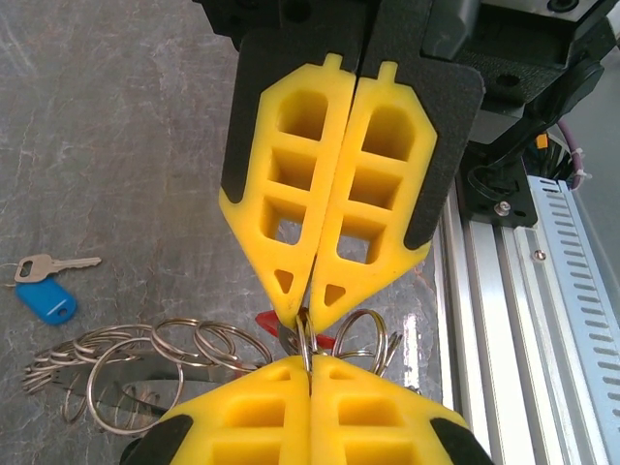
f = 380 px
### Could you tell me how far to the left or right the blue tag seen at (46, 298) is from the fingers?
17.6 cm left

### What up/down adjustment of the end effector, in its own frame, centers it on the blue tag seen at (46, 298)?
7.8 cm down

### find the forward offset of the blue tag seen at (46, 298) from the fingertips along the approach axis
approx. 13.7 cm

